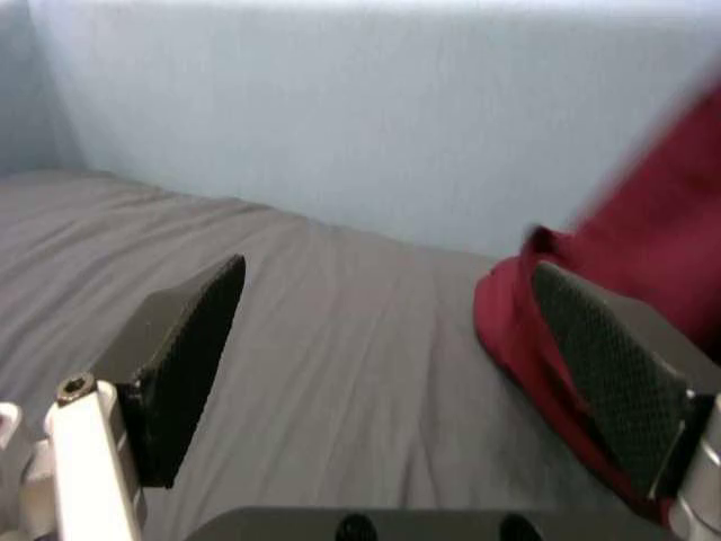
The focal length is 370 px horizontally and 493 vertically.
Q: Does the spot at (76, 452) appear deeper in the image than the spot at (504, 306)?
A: No
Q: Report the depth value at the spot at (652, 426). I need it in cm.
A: About 7.9 cm
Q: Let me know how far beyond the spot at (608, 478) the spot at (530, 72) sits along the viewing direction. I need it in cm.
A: About 33.5 cm
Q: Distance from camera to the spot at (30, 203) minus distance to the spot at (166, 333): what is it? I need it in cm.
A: About 62.3 cm
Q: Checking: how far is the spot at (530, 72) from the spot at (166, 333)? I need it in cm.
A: About 71.1 cm
